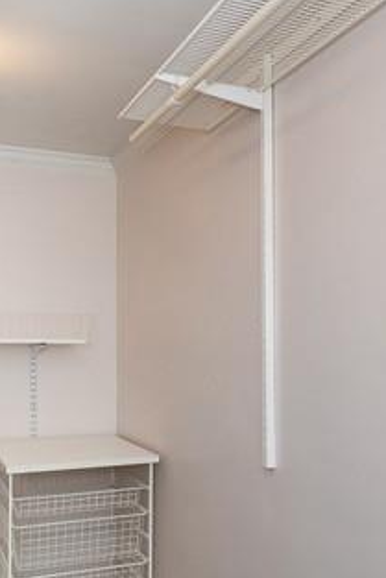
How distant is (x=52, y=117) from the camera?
2525mm

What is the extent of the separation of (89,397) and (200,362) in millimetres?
982

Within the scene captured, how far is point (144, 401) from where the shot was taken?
8.71 feet

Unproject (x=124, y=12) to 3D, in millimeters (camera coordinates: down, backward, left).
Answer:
(-754, -1774, 192)

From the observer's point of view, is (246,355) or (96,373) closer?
(246,355)

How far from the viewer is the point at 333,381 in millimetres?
1502

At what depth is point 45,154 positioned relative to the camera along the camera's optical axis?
2936mm

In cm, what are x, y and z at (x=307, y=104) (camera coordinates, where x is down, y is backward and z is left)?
(-47, -166, -29)

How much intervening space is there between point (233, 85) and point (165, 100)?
0.20m

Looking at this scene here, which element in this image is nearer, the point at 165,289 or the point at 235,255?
the point at 235,255

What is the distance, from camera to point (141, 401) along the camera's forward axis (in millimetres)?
2696

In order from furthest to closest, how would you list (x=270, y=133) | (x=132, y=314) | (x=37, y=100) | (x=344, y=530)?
1. (x=132, y=314)
2. (x=37, y=100)
3. (x=270, y=133)
4. (x=344, y=530)

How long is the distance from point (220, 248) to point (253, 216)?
22cm

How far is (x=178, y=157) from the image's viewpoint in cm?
243

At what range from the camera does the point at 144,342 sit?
2.67 m

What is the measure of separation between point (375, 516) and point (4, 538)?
1.80 metres

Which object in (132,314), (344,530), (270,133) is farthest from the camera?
(132,314)

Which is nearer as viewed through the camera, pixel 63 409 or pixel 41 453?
pixel 41 453

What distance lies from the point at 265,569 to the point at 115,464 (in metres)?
0.82

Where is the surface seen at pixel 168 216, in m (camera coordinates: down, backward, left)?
(-0.28, -2.49, 0.10)

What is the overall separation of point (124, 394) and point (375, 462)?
1.72 m

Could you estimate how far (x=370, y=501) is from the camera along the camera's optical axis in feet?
4.45

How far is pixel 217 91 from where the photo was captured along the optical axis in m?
1.77
